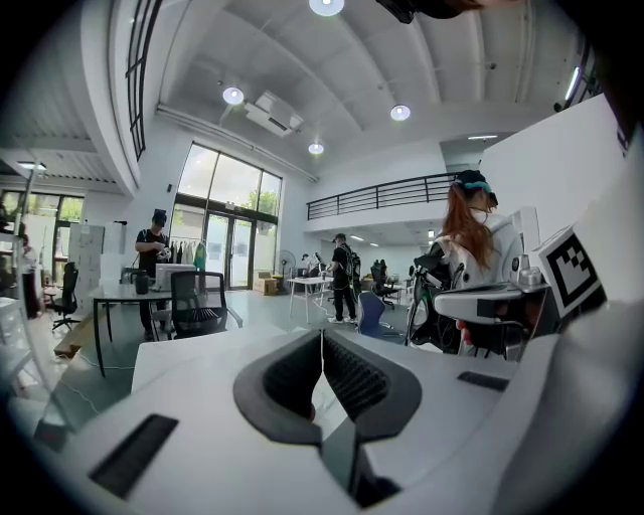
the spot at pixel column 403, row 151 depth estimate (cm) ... 433.7
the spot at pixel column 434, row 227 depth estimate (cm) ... 479.8
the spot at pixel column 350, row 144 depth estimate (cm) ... 546.0
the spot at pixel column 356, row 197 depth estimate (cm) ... 535.6
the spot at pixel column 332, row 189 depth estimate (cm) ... 603.8
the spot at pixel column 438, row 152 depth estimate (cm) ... 366.4
